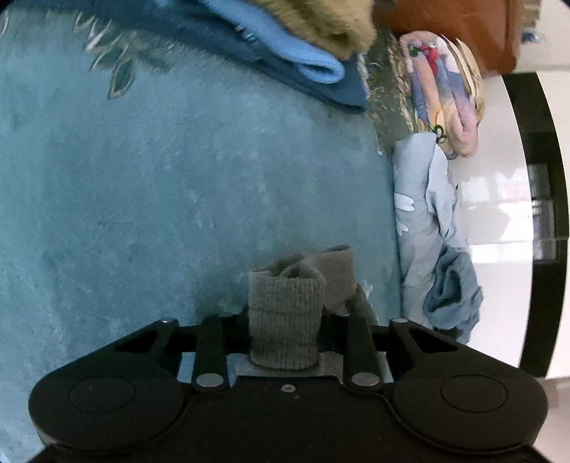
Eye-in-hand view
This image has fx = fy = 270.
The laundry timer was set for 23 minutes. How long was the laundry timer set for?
It was set for 23 minutes.
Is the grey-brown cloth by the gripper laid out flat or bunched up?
Bunched up
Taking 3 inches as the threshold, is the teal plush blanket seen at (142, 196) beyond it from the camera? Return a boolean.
true
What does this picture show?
A black gripper is at a bunched grey-brown cloth on a teal fabric surface, with folded fabrics at the top and more crumpled cloth to the right.
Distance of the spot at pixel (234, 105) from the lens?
6.7 inches
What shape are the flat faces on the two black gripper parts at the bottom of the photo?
Rounded
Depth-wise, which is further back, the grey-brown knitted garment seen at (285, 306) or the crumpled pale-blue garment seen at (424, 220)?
the crumpled pale-blue garment
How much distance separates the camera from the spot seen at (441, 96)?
26.9 inches
